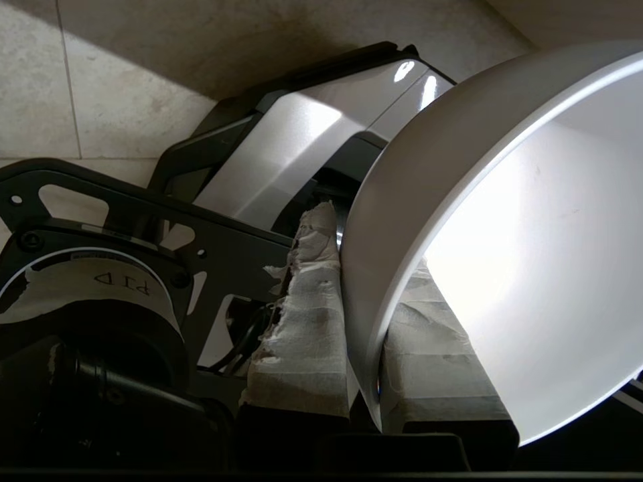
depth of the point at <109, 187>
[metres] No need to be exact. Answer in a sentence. I'd say 0.25 m.
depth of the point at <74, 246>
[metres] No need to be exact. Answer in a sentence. I'd say 0.24 m.
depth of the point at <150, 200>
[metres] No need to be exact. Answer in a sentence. I'd say 0.26 m.
